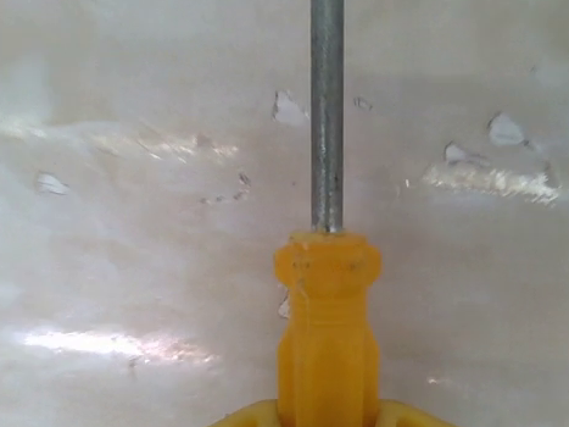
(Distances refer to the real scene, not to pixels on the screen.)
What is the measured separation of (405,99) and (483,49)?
0.76 inches

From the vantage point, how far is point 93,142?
0.358ft

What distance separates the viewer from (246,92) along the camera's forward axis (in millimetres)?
106

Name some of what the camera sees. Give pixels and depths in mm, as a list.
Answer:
- small screwdriver (327, 317): 74 mm

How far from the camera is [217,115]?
0.107 metres

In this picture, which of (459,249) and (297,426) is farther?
(459,249)

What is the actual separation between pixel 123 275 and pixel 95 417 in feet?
0.120

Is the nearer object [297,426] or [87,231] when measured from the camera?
[297,426]

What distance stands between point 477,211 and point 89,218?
0.087 meters

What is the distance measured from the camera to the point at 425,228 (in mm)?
106

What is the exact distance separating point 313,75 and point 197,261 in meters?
0.048

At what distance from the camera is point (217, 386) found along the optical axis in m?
0.112

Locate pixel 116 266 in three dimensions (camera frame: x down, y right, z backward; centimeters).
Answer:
(1.2, -3.8, -11.1)

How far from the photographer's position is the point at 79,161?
0.359 feet

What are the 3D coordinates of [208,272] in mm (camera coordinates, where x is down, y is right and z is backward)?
(14, -17, -110)

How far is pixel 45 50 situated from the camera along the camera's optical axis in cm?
10.8

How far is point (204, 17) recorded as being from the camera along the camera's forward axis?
10.5 centimetres

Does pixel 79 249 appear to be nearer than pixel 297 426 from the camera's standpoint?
No
